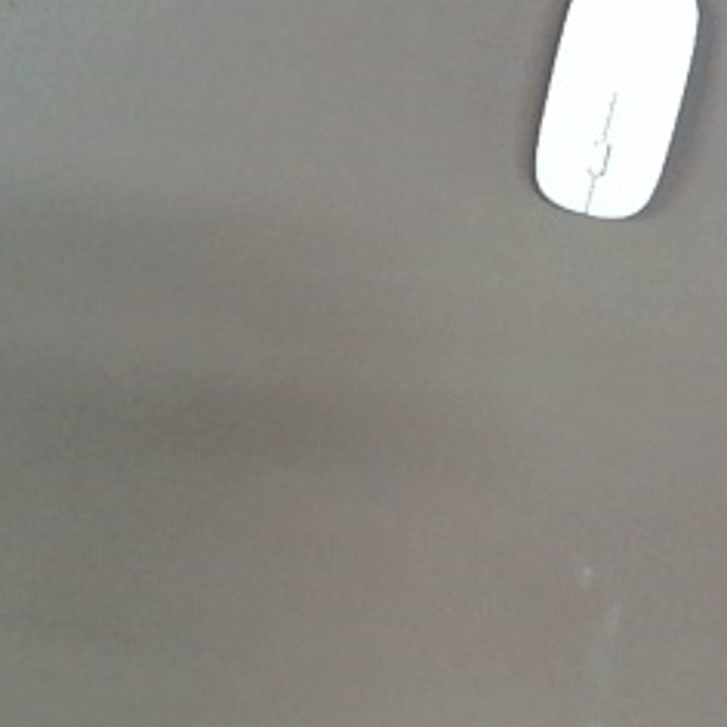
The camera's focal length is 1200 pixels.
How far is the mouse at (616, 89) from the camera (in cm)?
53.0
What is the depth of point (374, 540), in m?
0.59
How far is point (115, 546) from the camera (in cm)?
59.5
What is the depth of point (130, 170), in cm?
55.9
